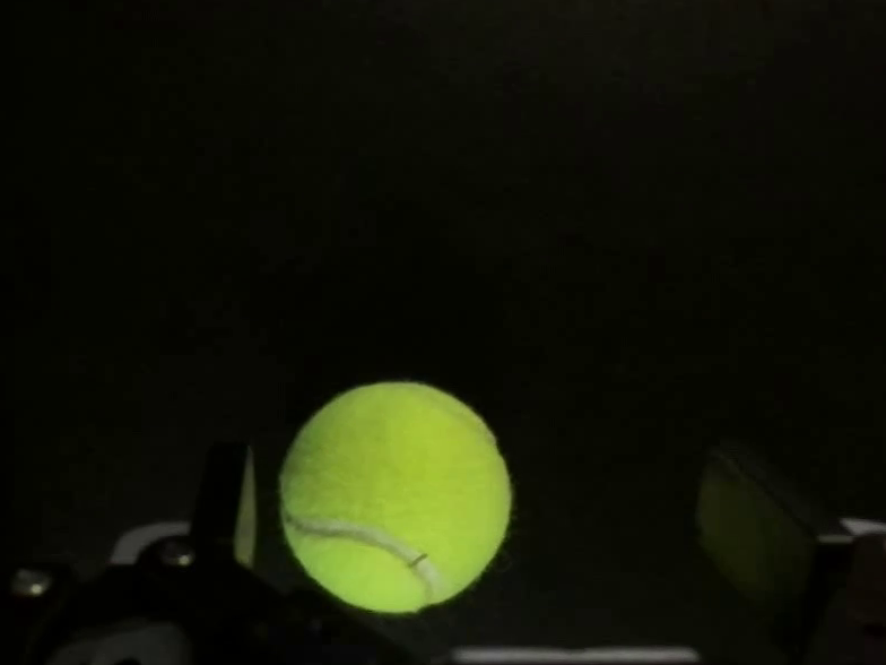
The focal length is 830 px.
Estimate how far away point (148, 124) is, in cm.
27.6
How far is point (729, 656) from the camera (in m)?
0.13
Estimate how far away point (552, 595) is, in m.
0.29
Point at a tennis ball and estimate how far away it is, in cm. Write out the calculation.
Location: (394, 472)
Edges: (396, 382), (396, 612)
Size in pixels = 612 − 382 = 230 px
Actual size ≈ 6.5 cm
Depth = focal length × actual size / size in pixels = 830 × 6.5 / 230 = 23.5 cm
